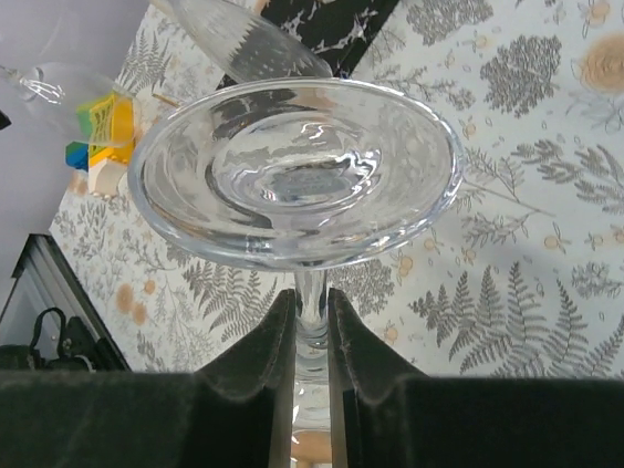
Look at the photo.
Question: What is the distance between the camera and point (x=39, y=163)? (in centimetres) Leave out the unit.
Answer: 70.0

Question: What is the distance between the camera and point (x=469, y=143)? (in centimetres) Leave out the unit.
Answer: 34.3

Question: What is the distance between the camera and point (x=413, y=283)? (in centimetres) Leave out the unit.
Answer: 35.3

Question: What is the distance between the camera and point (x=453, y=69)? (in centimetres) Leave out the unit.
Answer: 35.9

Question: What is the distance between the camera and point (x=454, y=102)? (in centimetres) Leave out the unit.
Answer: 35.5

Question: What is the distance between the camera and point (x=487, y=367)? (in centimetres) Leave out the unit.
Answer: 31.1

